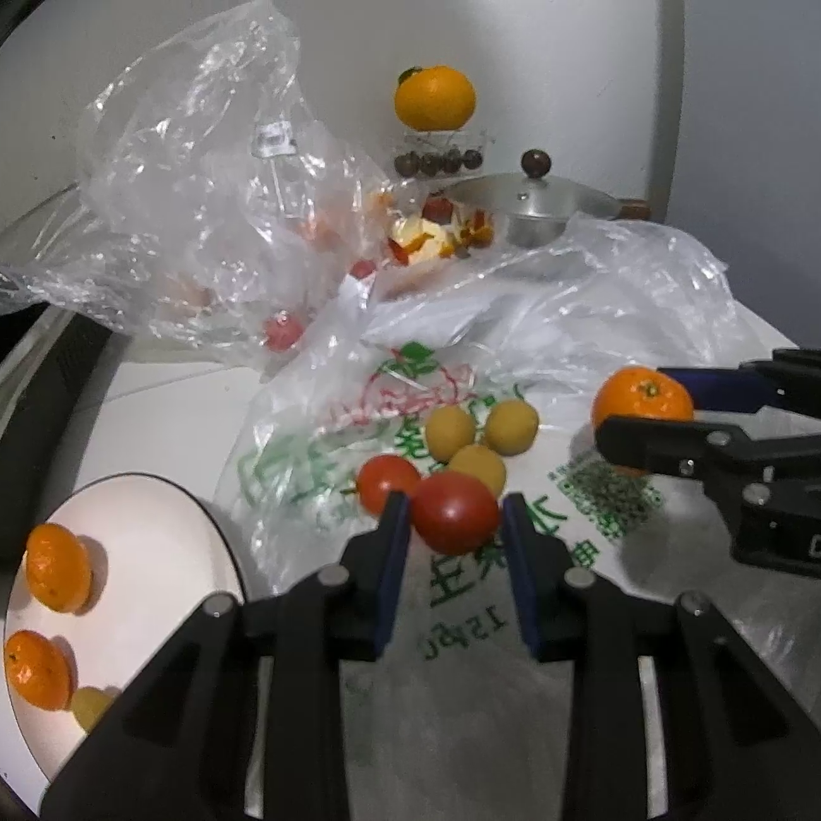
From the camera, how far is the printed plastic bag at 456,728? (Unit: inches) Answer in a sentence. The distance from the camera to the printed plastic bag at 456,728 is 3.9 in.
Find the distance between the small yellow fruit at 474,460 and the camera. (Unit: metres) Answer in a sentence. The small yellow fruit at 474,460 has a depth from the camera of 0.162 m.
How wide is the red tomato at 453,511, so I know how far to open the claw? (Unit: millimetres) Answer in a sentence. A grasp on the red tomato at 453,511 requires a jaw opening of about 26 mm.
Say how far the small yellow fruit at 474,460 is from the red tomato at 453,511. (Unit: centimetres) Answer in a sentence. Going straight from the small yellow fruit at 474,460 to the red tomato at 453,511 covers 5.0 cm.
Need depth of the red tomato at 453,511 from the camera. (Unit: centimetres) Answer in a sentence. In this image, the depth of the red tomato at 453,511 is roughly 11.4 cm.
